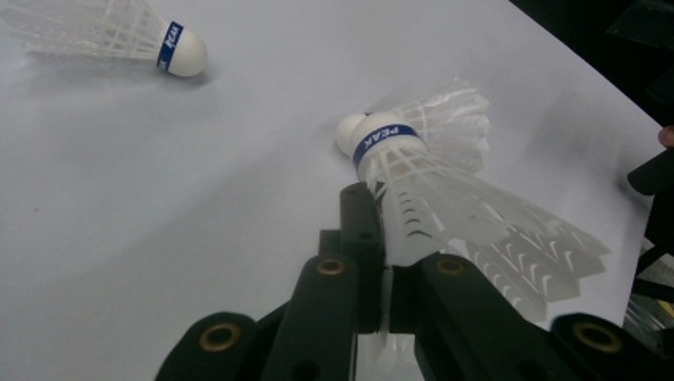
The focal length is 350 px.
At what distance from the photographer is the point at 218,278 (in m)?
0.151

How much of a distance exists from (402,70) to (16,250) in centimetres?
25.5

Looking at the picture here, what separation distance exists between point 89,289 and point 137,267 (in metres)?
0.018

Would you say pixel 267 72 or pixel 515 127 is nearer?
pixel 267 72

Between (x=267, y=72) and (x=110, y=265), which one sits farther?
(x=267, y=72)

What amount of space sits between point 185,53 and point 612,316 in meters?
0.303

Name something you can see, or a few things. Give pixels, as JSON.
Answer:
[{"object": "held shuttlecock", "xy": [429, 199]}]

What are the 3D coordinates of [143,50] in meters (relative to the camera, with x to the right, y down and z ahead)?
(-0.099, -0.072, 0.174)

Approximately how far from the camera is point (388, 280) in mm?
79

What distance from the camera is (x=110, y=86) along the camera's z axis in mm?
179

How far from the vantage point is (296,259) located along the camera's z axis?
6.62 inches

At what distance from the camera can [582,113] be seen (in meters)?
0.338

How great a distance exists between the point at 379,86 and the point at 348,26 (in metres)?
0.065

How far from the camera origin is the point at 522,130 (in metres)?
0.289

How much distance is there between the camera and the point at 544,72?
0.353 m

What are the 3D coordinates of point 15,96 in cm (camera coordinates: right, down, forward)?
(-15.0, -4.4, 16.0)

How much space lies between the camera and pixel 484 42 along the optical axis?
0.342 meters

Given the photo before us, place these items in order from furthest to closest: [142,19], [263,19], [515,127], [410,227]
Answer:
1. [515,127]
2. [263,19]
3. [142,19]
4. [410,227]
